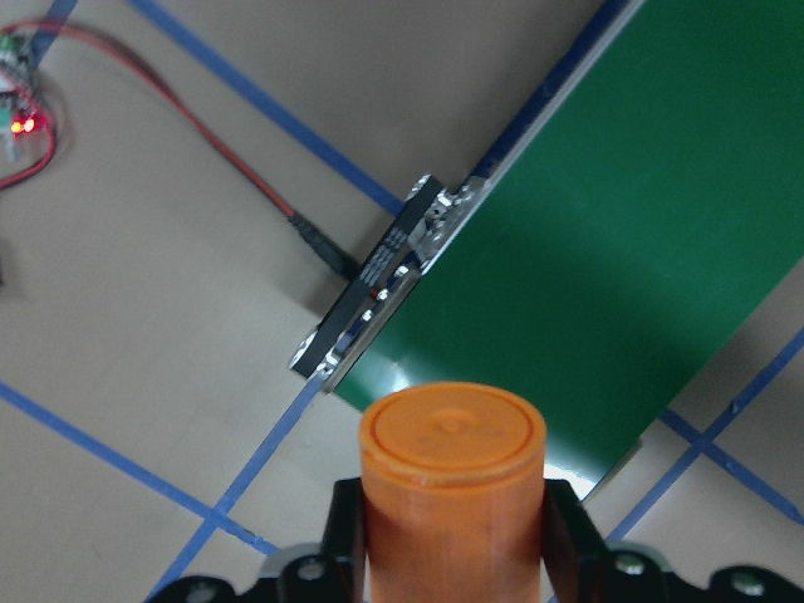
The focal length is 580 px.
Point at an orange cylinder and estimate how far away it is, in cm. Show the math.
Position in the image: (450, 451)
Opposite edges: (364, 493), (543, 493)
Size in pixels = 543 - 364 = 179 px
Actual size: about 4.2 cm
Distance = focal length * actual size / size in pixels = 580 * 4.2 / 179 = 13.6 cm
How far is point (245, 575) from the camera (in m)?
0.41
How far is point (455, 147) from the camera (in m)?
0.34
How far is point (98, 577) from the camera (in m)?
0.41
